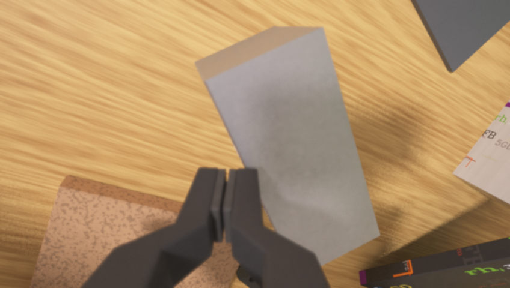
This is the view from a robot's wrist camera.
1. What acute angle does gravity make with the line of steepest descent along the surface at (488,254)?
0°
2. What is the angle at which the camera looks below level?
65°
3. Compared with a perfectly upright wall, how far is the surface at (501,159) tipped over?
0°
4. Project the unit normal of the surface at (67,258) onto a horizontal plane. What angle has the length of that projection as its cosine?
90°
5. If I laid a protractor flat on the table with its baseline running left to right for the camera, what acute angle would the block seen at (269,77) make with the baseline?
68°
